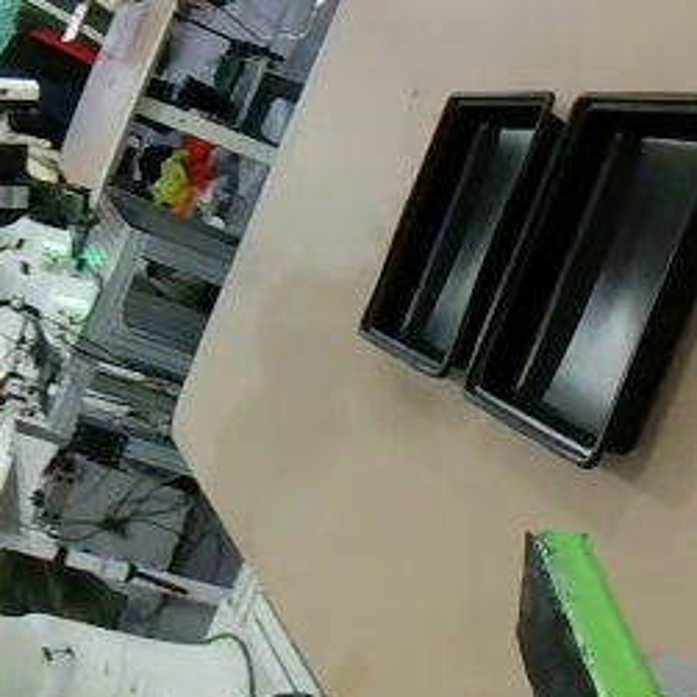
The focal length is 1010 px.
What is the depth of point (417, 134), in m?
0.821
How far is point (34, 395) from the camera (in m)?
2.868
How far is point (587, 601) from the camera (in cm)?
12.1
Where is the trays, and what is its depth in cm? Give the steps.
Pixel: (609, 276)
Edge pixels: (543, 439), (672, 96)
Apparent size = √((672 − 543)² + (439 − 96)²) = 366 px
Physical size ≈ 19.0 cm
Distance = focal length × physical size / apparent size = 1010 × 19.0 / 366 = 52.4 cm
